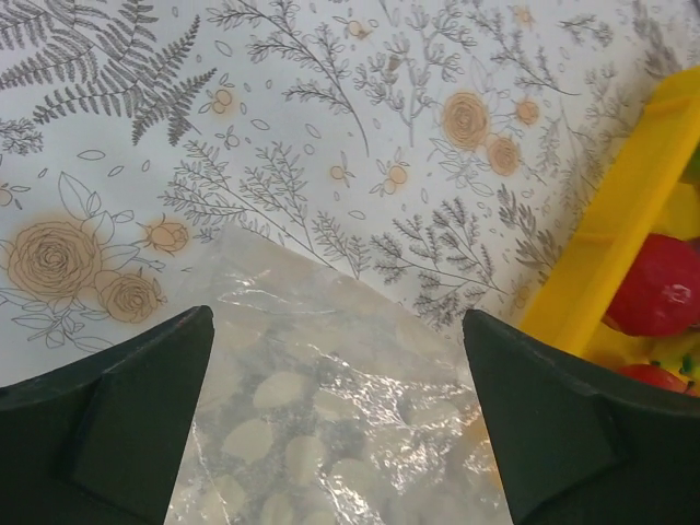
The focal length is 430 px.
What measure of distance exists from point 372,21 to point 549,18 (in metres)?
0.146

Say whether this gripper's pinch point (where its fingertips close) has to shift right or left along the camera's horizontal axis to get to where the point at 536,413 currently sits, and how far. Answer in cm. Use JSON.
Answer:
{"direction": "right", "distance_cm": 4.5}

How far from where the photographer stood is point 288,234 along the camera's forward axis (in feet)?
0.854

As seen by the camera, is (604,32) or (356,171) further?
(604,32)

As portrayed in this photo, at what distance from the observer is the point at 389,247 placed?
0.934 ft

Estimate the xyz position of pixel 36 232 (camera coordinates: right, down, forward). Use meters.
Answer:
(-0.155, -0.017, 0.215)

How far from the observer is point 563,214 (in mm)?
335

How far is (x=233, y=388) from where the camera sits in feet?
0.842

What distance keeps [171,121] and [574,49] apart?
0.300 meters

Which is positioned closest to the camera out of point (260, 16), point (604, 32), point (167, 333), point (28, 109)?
point (167, 333)

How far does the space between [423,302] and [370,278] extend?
1.76 inches

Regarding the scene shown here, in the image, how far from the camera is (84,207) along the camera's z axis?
0.222m

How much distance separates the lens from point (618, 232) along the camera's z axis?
28.9 centimetres

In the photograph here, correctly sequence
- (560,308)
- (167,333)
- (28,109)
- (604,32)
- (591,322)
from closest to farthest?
(167,333) → (28,109) → (591,322) → (560,308) → (604,32)

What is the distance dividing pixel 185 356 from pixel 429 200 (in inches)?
8.25

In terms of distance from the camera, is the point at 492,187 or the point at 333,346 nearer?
the point at 333,346

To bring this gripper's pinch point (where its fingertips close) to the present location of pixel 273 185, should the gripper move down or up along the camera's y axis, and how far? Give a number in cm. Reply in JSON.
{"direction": "up", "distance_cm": 6.6}

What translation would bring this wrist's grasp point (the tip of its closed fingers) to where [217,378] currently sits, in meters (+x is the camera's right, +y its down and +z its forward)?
(-0.072, 0.048, 0.103)

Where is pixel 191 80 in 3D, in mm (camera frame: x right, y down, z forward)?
(-82, -102, 235)

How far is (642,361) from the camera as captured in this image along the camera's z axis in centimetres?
37.8

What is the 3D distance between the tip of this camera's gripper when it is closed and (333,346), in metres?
0.132

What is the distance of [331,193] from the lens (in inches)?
10.54

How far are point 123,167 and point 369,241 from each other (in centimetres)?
14.9

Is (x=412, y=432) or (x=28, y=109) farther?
(x=412, y=432)

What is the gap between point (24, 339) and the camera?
0.217m

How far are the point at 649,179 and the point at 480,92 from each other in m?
0.131

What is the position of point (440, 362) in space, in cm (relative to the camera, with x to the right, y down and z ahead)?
(7.1, 6.9, 30.7)
